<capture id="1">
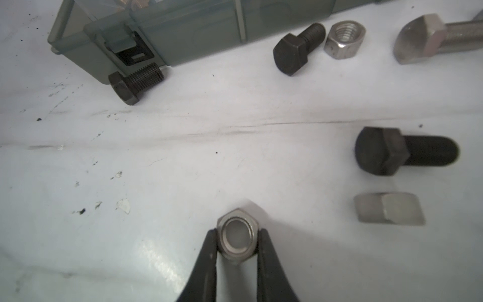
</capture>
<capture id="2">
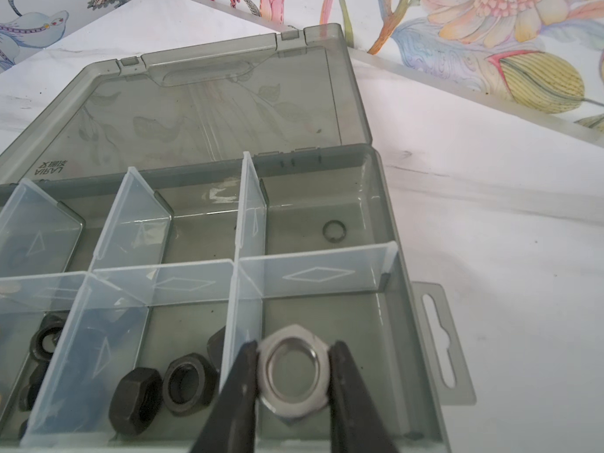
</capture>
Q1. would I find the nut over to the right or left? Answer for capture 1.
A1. right

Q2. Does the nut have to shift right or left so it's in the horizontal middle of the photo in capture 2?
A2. right

